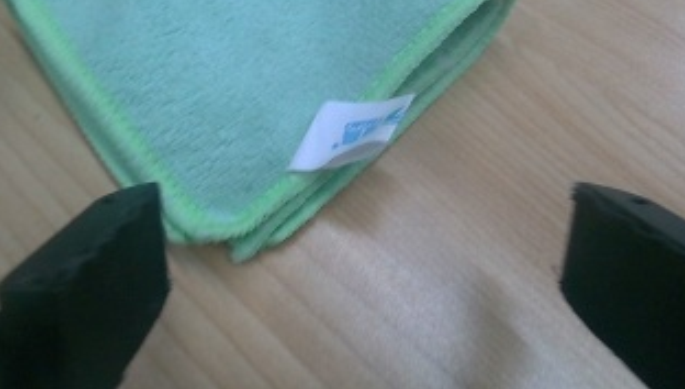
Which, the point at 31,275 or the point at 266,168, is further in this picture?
the point at 266,168

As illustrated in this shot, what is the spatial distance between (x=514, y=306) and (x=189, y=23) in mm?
123

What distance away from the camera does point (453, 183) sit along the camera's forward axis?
0.142 meters

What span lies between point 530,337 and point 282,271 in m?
0.066

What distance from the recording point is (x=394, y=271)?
0.428ft

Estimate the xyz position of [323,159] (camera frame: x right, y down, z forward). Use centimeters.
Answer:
(-0.5, -0.9, 12.5)

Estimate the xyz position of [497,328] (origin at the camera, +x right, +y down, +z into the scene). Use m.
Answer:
(0.039, 0.034, 0.125)

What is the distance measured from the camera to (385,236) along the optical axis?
0.135 meters

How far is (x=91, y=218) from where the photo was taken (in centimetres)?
7.6

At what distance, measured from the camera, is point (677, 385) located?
0.237 ft

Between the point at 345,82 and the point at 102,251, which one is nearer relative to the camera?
the point at 102,251

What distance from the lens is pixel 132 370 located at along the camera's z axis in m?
0.120

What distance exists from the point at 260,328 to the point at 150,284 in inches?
1.85

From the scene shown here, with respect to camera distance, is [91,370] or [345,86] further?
[345,86]

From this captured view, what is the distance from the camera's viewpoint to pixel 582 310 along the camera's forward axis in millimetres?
92

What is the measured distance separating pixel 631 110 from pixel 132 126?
151mm

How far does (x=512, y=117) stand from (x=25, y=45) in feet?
0.559

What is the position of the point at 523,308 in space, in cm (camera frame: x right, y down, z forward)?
(4.7, 3.0, 12.7)

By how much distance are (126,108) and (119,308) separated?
0.079 m

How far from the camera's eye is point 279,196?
12.5 cm

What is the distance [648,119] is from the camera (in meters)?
0.151
